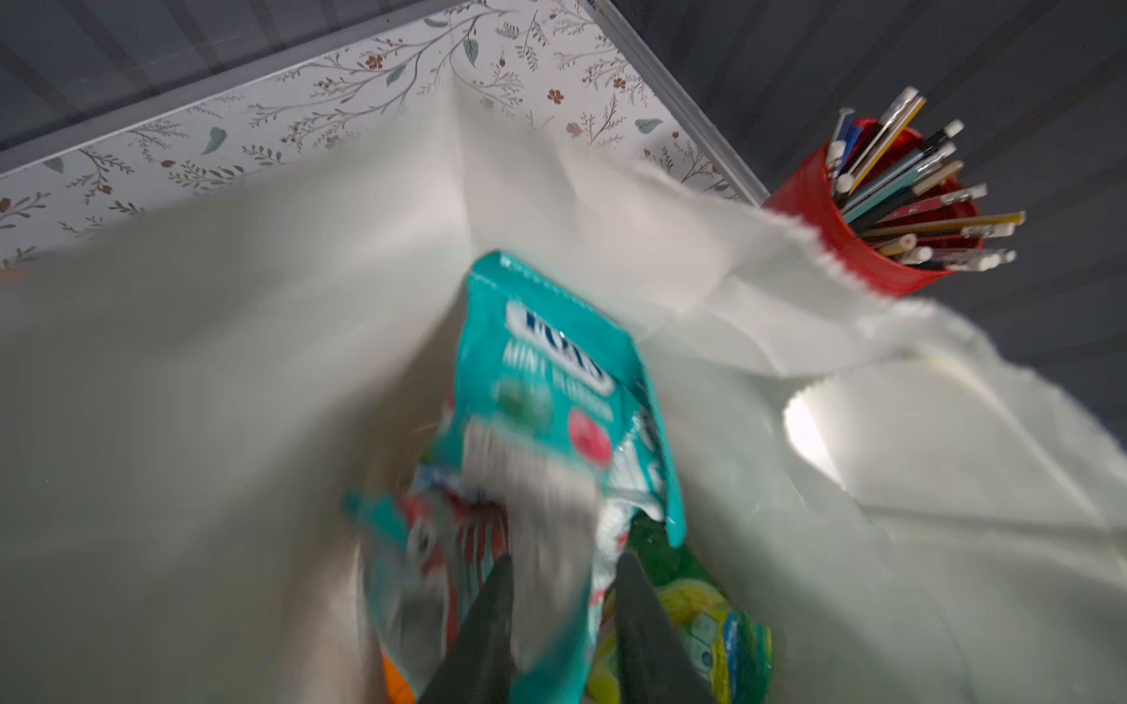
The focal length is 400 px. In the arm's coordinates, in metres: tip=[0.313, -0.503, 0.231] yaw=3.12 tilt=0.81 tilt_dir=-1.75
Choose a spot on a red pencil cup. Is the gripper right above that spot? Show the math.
Red pencil cup: at (800, 199)
Spot straight below the gripper: (513, 524)
Gap right in the image ≈ 0.161 m
Gap up in the image ≈ 0.178 m
Image right, in the arm's axes = (cos(yaw), sin(yaw)) = (cos(3.12), sin(3.12)) = (-1.000, 0.022)
Image up, in the arm's axes = (-sin(yaw), cos(yaw)) = (-0.022, -1.000)
Move = gap right × image right + gap up × image up = 0.161 × (-1.000, 0.022) + 0.178 × (-0.022, -1.000) = (-0.165, -0.174) m
New position = tip + move = (0.313, -0.503) + (-0.165, -0.174) = (0.148, -0.677) m
Distance to move = √((-0.165)² + (-0.174)²) = 0.240 m
Lined up (within 0.02 m)? 0.240 ≥ 0.02, so no
